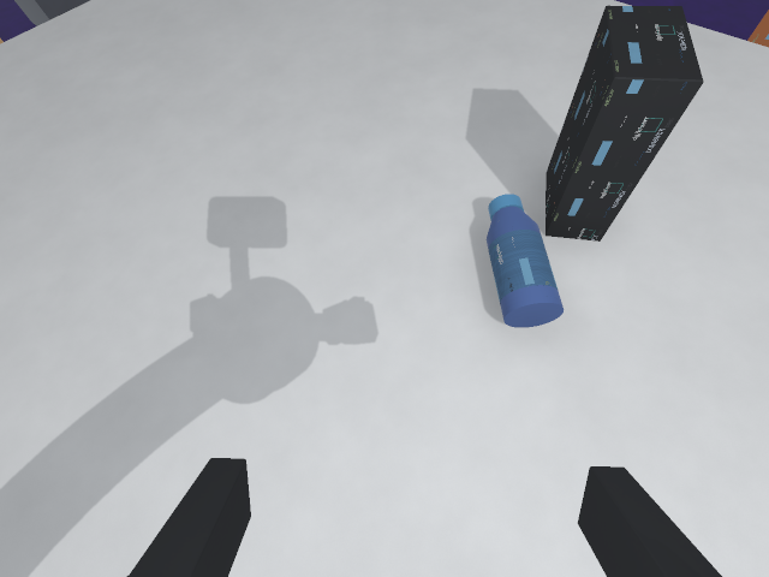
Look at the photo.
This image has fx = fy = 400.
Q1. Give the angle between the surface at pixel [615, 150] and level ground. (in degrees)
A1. 90

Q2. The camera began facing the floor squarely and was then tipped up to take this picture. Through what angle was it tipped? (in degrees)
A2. 30

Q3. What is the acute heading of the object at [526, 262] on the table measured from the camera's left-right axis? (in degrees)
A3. 87

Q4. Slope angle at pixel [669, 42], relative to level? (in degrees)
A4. 0

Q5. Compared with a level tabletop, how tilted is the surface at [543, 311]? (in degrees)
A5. 90

